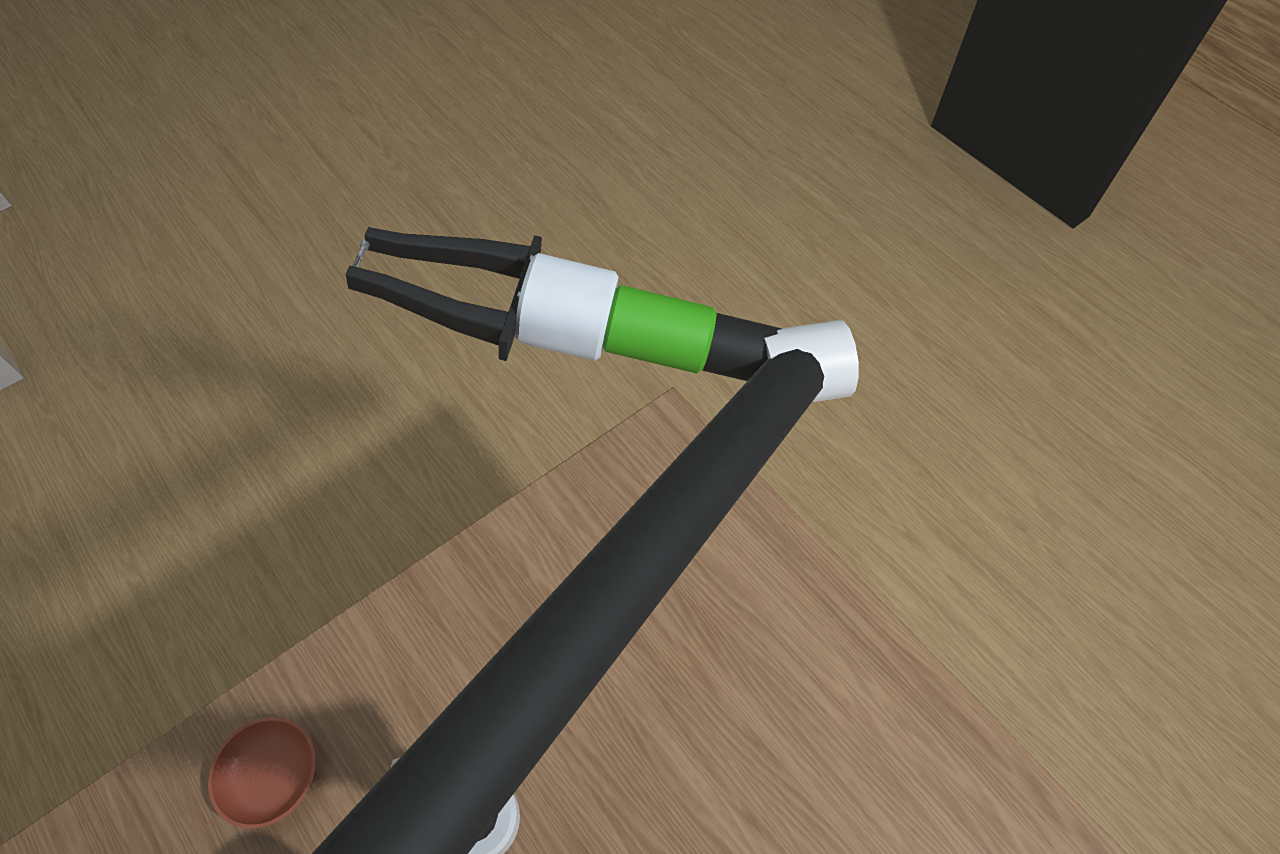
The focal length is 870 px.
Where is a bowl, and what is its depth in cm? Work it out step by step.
Position in the image: (261, 772)
Edges: (225, 742), (298, 803)
Span in pixels = sqrt((298 - 225)**2 + (803 - 742)**2) = 95 px
Physical span ~ 8.7 cm
Distance = focal length * physical span / span in pixels = 870 * 8.7 / 95 = 79.7 cm
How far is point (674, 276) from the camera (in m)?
2.037
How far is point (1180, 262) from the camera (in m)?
2.072
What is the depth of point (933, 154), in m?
2.248
